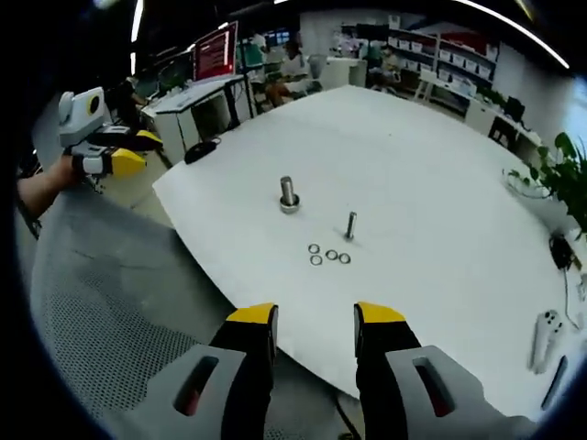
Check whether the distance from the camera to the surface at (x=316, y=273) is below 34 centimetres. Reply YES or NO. YES
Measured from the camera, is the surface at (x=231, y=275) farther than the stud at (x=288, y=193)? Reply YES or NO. NO
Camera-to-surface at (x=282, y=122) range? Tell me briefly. Its depth is about 61.2 centimetres.
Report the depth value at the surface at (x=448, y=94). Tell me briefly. It's 302.7 centimetres away.
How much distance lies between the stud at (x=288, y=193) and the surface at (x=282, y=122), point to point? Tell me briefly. The distance is about 42.0 centimetres.
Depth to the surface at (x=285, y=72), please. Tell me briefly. Its depth is about 216.9 centimetres.
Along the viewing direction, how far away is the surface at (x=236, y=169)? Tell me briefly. 44.8 centimetres from the camera.
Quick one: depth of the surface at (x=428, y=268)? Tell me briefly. Roughly 26.0 centimetres.
